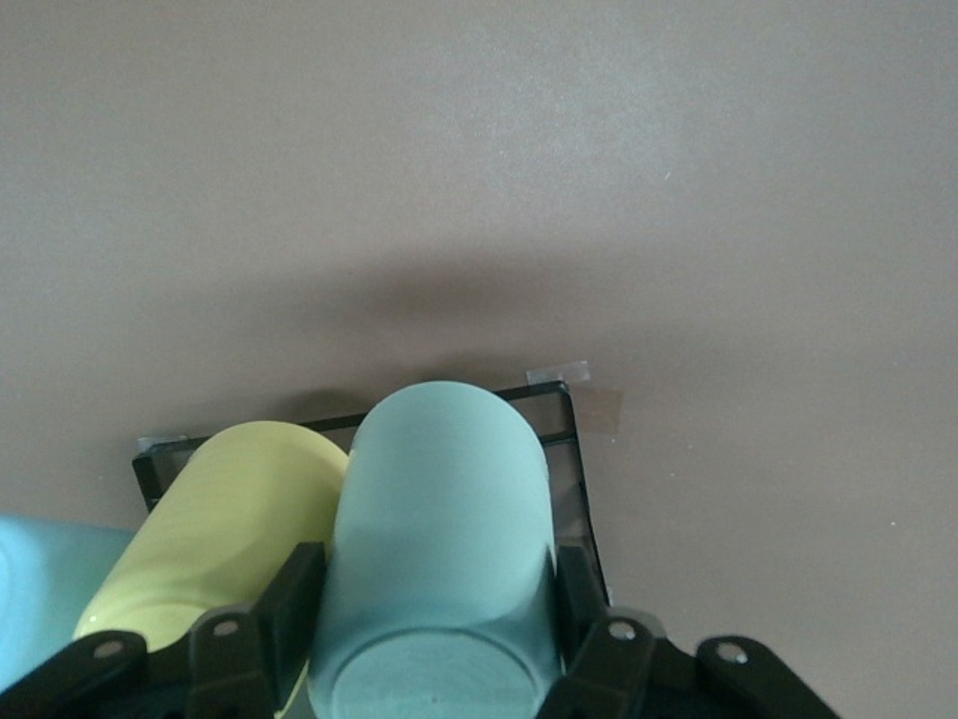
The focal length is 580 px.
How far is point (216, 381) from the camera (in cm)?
29.5
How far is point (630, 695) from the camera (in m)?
0.09
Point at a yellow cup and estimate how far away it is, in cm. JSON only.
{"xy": [226, 511], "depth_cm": 16.4}
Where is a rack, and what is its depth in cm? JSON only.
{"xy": [575, 448], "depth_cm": 29.6}
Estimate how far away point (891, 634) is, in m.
0.32
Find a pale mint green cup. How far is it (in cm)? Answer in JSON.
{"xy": [434, 523], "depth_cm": 13.7}
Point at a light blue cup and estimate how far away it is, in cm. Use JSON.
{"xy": [29, 577], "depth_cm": 15.8}
